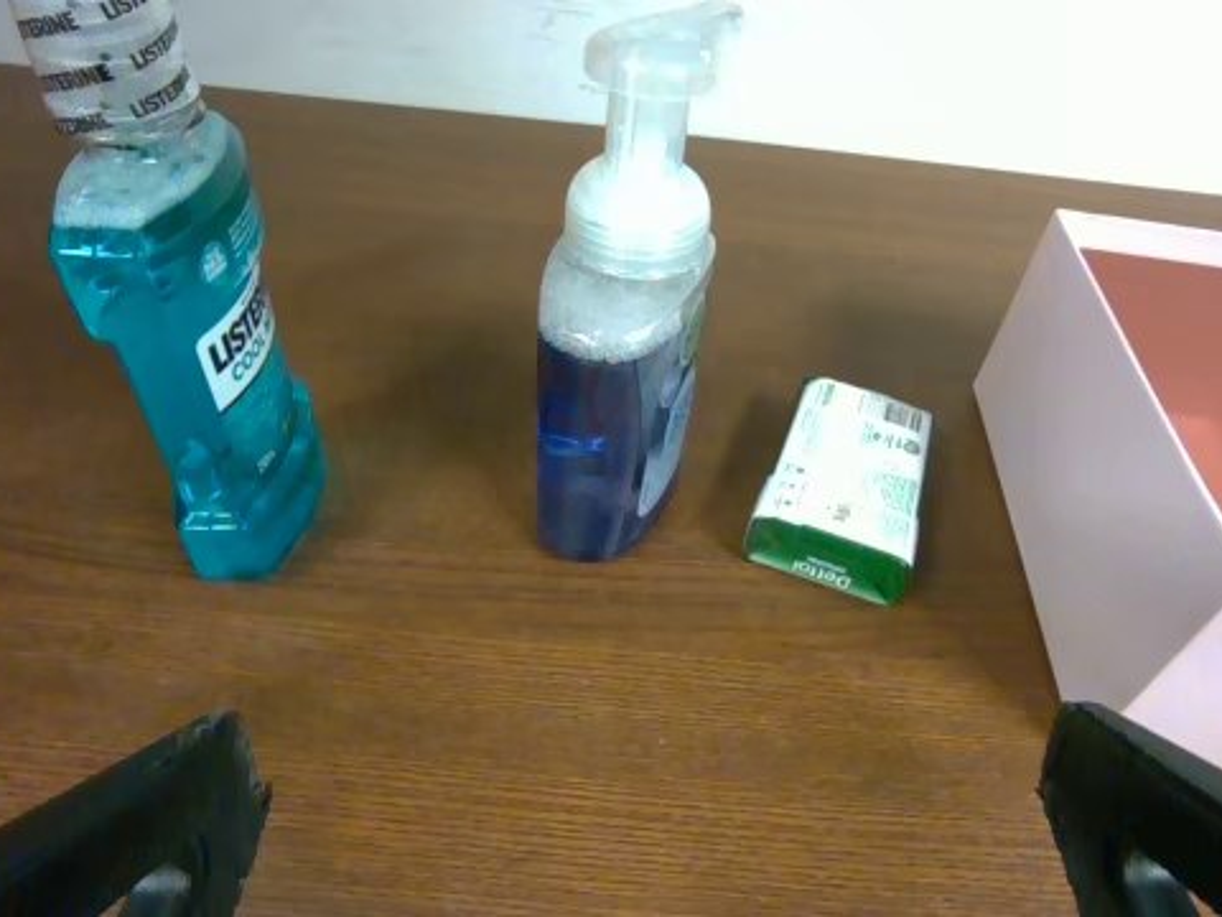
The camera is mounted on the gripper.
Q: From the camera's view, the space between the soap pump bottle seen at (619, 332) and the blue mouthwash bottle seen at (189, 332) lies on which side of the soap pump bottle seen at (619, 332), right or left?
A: left
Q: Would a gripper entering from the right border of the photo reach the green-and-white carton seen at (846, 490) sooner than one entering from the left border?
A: yes
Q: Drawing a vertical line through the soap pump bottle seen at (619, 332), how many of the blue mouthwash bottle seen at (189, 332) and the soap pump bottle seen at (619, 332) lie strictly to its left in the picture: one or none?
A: one
